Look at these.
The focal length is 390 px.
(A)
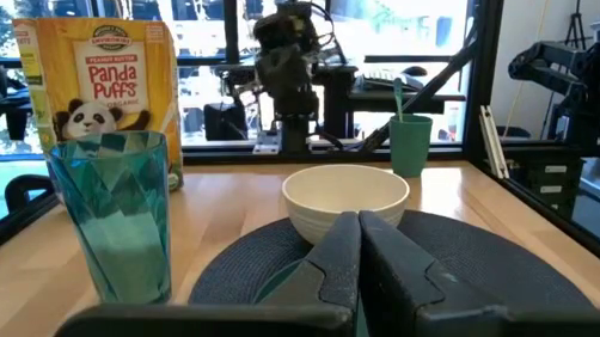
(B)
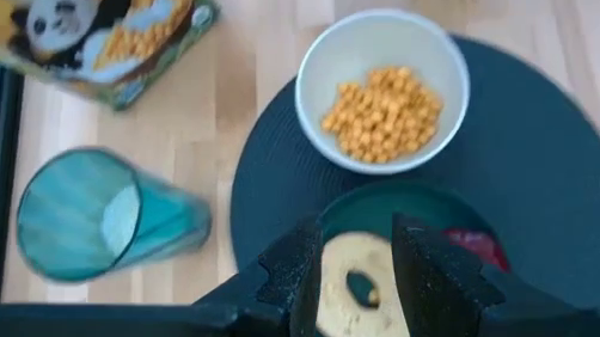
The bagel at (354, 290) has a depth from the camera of 0.4 m.
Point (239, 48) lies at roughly 0.4 m from the camera.
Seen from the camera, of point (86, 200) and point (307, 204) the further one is point (307, 204).
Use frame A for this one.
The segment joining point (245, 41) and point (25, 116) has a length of 1.6 m.
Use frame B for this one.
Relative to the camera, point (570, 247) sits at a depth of 0.3 m.
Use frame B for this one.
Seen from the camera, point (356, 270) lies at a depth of 0.4 m.
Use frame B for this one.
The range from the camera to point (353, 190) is 0.4 m.
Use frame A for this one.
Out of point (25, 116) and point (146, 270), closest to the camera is point (146, 270).
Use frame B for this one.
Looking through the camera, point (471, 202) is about 0.4 m away.
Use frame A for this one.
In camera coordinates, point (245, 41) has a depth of 1.3 m.
